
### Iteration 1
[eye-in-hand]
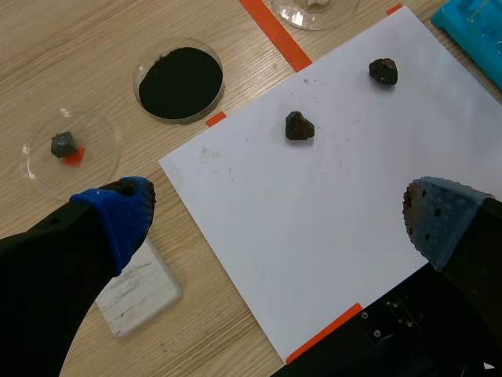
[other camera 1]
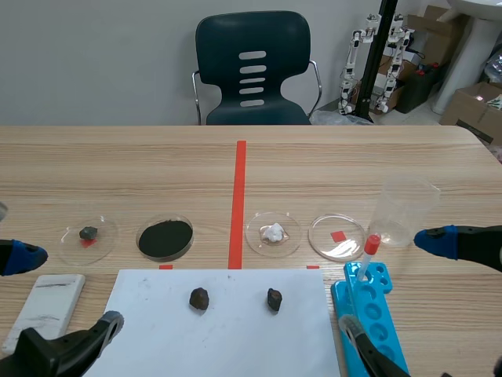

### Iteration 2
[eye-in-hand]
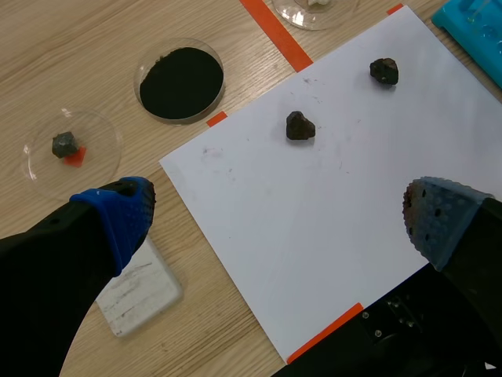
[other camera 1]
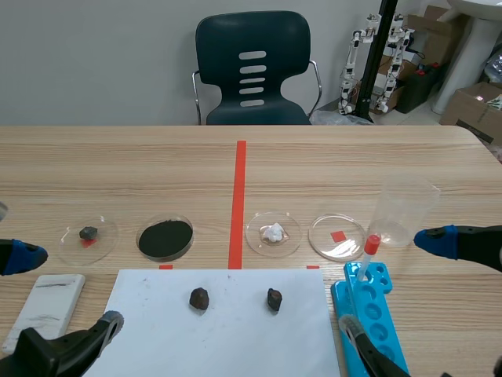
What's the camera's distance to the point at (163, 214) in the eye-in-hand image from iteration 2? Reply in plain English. I'd say 27.8cm.
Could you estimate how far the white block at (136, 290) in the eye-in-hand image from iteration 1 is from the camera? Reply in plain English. Maybe 25.2cm.
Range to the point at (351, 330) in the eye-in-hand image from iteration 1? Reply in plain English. The depth is 25.0cm.
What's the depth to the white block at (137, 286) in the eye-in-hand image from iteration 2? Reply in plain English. Around 25.3cm.
